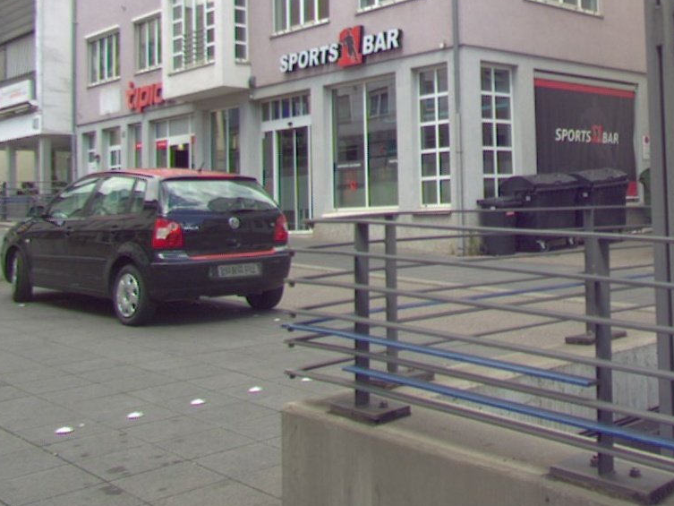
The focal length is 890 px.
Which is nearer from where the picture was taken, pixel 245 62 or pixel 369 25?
pixel 369 25

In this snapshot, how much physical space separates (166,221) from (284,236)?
1260mm

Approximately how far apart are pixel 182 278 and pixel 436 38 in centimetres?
972

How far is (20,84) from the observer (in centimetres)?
3424

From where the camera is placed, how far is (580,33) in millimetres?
18569

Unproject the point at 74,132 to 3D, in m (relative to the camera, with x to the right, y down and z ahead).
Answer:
(-8.98, -4.22, 33.71)

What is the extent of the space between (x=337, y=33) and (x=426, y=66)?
286 centimetres

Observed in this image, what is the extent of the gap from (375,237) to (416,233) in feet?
4.28

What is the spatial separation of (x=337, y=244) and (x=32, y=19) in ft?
62.7

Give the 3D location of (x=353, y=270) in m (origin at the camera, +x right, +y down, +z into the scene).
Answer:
(0.29, 0.27, 14.52)

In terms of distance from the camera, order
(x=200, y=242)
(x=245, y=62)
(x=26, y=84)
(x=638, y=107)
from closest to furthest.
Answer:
(x=200, y=242), (x=638, y=107), (x=245, y=62), (x=26, y=84)

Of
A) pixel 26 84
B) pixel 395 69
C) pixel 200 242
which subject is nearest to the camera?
pixel 200 242

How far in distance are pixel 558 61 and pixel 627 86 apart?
8.68 ft

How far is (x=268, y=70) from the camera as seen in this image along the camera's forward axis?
71.2 ft

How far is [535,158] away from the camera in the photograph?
17728mm

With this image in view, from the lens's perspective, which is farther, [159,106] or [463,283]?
[159,106]

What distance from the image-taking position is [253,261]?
9.19 meters

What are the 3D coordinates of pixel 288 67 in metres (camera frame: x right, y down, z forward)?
(-1.08, -4.12, 20.79)

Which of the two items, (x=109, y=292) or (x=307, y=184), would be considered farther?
(x=307, y=184)

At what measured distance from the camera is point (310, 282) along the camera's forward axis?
13.1 meters

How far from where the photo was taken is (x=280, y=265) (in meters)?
9.22

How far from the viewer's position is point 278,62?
21.3 m

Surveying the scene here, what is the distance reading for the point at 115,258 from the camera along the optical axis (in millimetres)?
9170
